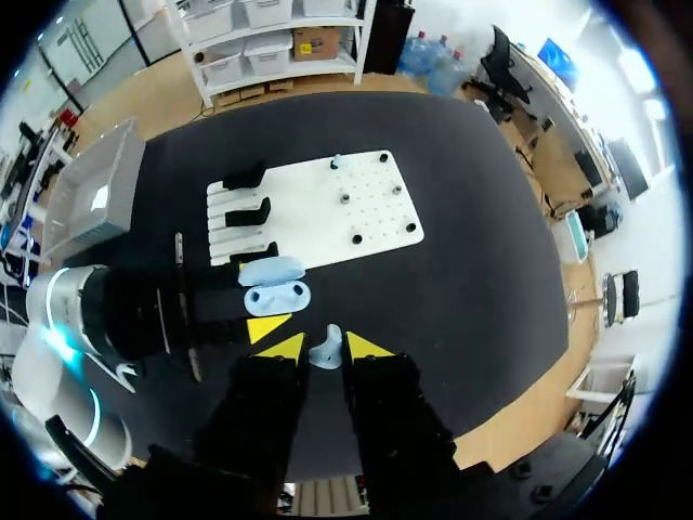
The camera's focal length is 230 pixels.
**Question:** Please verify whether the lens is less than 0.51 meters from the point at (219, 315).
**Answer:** yes

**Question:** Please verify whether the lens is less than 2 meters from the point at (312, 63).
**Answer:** yes

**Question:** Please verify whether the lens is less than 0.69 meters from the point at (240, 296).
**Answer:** yes

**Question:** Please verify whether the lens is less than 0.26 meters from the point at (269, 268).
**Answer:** yes

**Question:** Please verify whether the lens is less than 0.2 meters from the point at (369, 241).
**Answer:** no

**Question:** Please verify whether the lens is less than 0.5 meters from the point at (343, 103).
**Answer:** yes

